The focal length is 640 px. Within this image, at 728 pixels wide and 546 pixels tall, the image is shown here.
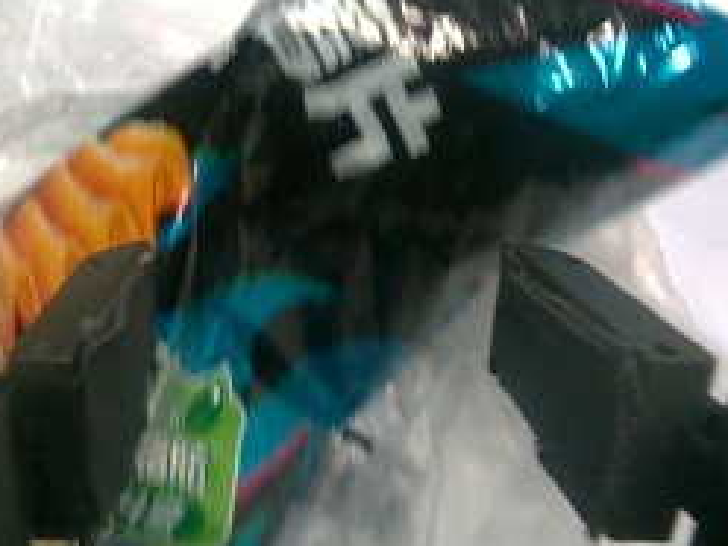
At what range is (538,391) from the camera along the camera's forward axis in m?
0.091

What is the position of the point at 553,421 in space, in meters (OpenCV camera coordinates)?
(0.024, 0.019, 0.088)

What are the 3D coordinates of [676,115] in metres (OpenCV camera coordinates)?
(0.058, -0.030, 0.128)

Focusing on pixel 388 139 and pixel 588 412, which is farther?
pixel 388 139

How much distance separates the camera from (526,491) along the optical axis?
0.598 ft

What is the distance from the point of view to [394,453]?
18.4 centimetres

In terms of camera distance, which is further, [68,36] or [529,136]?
[68,36]

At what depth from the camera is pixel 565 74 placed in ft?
0.406

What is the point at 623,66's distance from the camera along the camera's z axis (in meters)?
0.124

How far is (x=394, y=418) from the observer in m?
0.187

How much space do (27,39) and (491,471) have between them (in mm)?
225

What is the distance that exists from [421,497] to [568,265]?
10.5 cm

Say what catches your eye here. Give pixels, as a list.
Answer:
- chip bag [356,221]

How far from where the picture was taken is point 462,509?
0.179 metres

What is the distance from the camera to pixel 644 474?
7.6 centimetres

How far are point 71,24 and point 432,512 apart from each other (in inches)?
8.65

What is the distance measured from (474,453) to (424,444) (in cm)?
1.4

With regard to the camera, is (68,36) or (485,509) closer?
(485,509)
